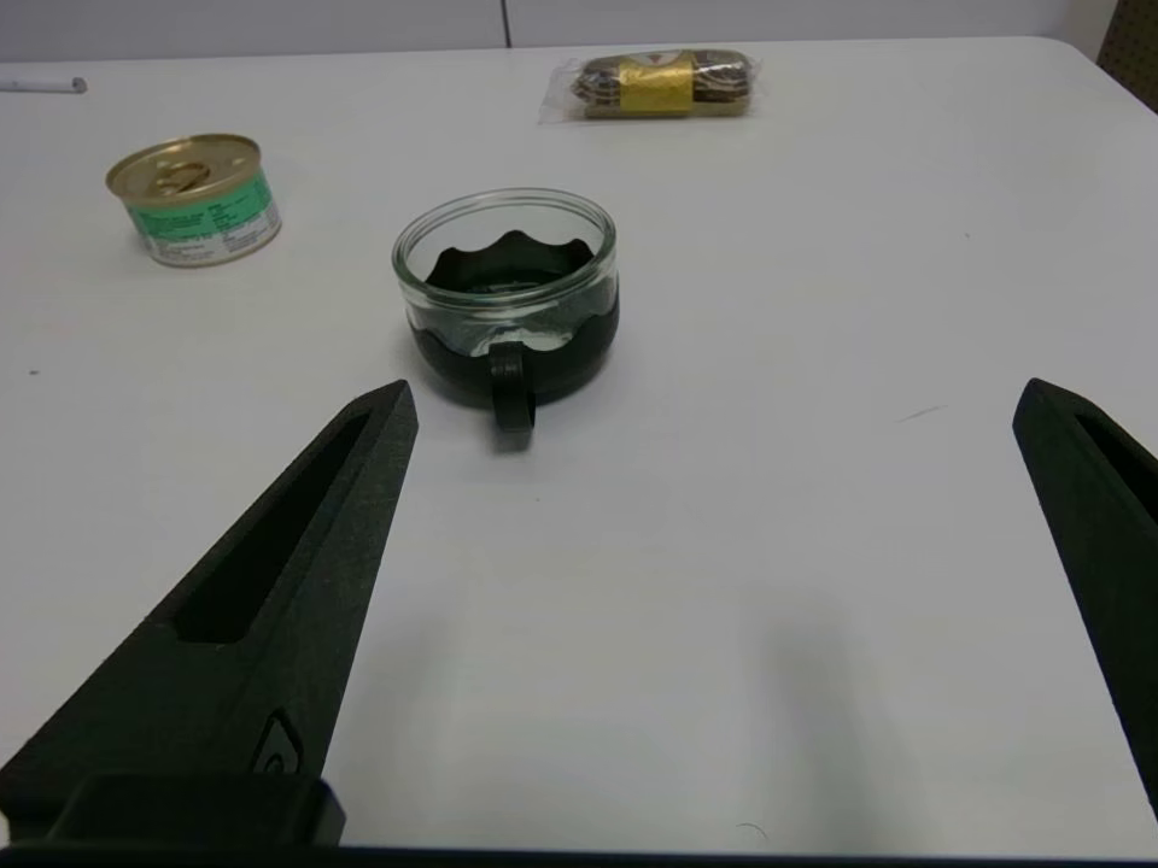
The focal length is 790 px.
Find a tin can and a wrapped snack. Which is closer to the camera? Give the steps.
Tin can: pixel (192, 199), depth ≈ 37.3 cm
Wrapped snack: pixel (659, 82), depth ≈ 51.0 cm
Depths: 37.3 < 51.0
Answer: tin can
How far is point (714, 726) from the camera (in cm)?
21.7
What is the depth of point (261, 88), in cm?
59.2
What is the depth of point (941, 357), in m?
0.33
